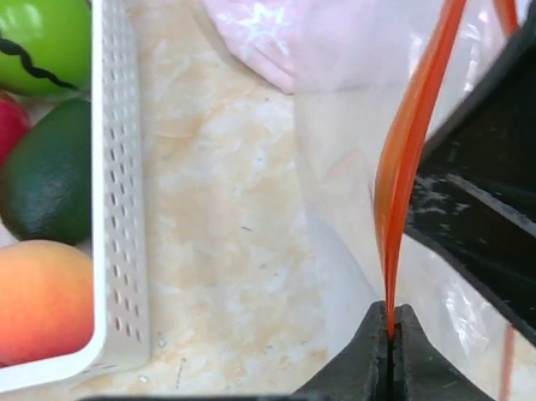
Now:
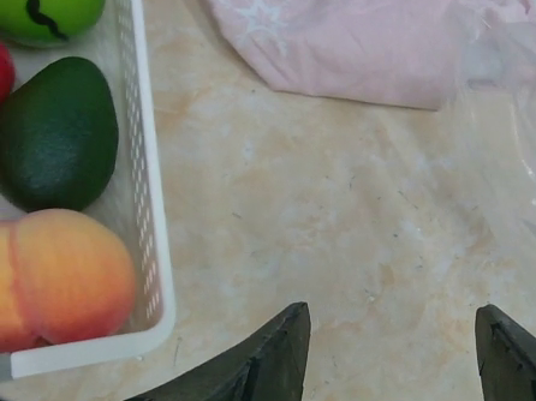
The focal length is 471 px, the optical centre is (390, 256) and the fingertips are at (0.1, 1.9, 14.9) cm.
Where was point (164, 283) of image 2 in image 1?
[99, 302]
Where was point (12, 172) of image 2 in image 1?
[6, 207]
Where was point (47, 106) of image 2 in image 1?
[33, 147]
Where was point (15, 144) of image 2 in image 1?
[7, 183]
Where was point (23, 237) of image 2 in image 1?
out of view
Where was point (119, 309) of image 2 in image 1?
[72, 331]
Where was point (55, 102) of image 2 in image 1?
[40, 142]
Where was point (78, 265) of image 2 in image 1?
[23, 292]
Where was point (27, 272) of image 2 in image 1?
out of view
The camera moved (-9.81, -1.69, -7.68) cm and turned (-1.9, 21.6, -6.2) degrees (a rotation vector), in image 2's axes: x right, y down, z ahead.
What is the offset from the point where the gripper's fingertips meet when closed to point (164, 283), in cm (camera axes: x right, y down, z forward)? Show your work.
Same point in image 1: (99, 302)
Lens distortion: small
Without the rotation = (99, 302) rotated by (1.9, -21.6, 6.2) degrees = (-245, 245)
Disparity in x = -245 - 164 = -409 px
Pixels from centre = -245 - 390 = -635 px
Depth = (focal length * move right - pixels from centre * move ahead) / disparity = (471 * (-9.81) - (-635) * (-7.68)) / (-409) = (-4620.51 - 4876.8) / (-409) = -9497.31 / (-409) = 23.2 cm
Right of the camera ~ -11.3 cm
Down from the camera ~ 1.4 cm
From the fingertips = (right, down, depth) - fingertips = (-11.3, 1.4, 23.2) - (0.1, 1.9, 14.9) = (-11.4, -0.5, 8.3) cm
If I closed now, would that point be between the fingertips? no
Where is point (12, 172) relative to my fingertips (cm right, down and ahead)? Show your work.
Same point in image 1: (6, 207)
Lens distortion: small
Without the rotation = (6, 207) rotated by (1.9, -21.6, 6.2) degrees = (-442, 78)
Disparity in x = -442 - 12 = -454 px
Pixels from centre = -442 - 390 = -832 px
Depth = (focal length * move right - pixels from centre * move ahead) / disparity = (471 * (-9.81) - (-832) * (-7.68)) / (-454) = (-4620.51 - 6389.76) / (-454) = -11010.27 / (-454) = 24.3 cm
Right of the camera ~ -19.8 cm
Down from the camera ~ -4.4 cm
From the fingertips = (right, down, depth) - fingertips = (-19.8, -4.4, 24.3) - (0.1, 1.9, 14.9) = (-19.9, -6.3, 9.4) cm
If I closed now, would that point be between the fingertips? no
